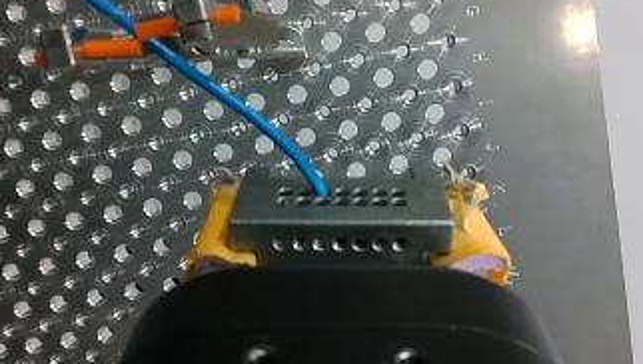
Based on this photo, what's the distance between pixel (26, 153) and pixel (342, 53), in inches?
6.4 in.
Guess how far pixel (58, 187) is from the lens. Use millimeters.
306 mm.
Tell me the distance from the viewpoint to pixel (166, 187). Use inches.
11.9 in.
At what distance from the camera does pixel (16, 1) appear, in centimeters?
28.7 cm.
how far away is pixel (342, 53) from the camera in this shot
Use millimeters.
296 mm.
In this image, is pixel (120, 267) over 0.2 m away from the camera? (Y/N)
Y.
